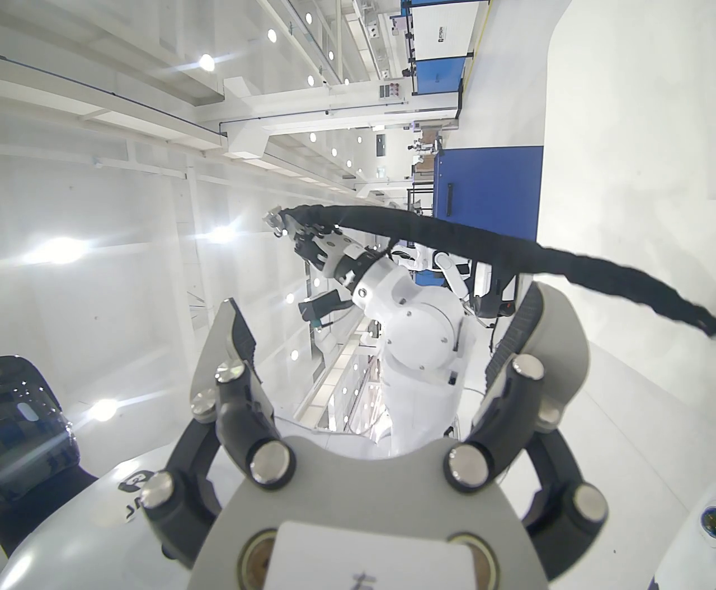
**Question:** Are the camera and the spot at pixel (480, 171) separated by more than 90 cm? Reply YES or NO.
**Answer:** YES

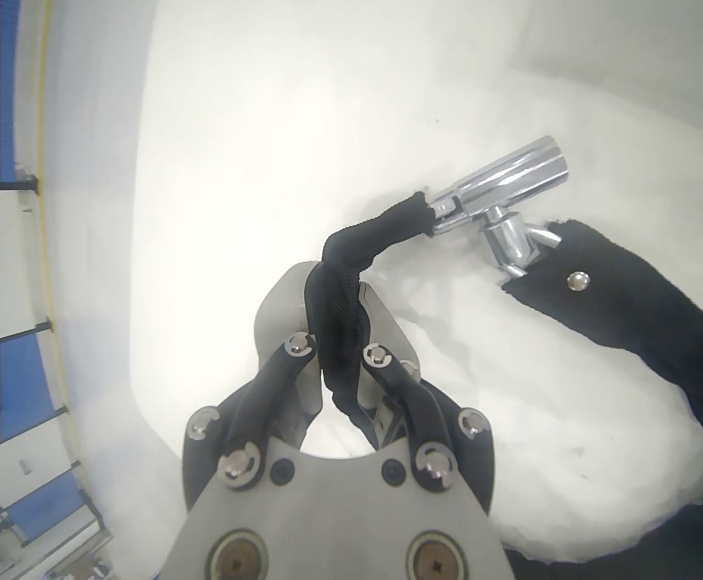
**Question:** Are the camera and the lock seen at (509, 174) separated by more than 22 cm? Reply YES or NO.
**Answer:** NO

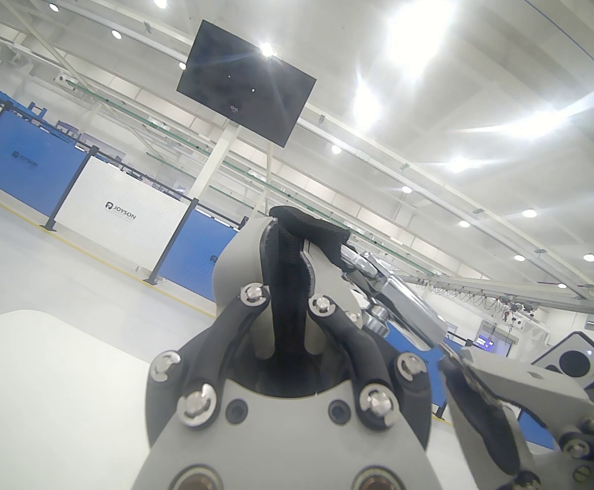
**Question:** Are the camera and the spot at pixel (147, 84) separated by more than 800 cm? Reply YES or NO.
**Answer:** NO

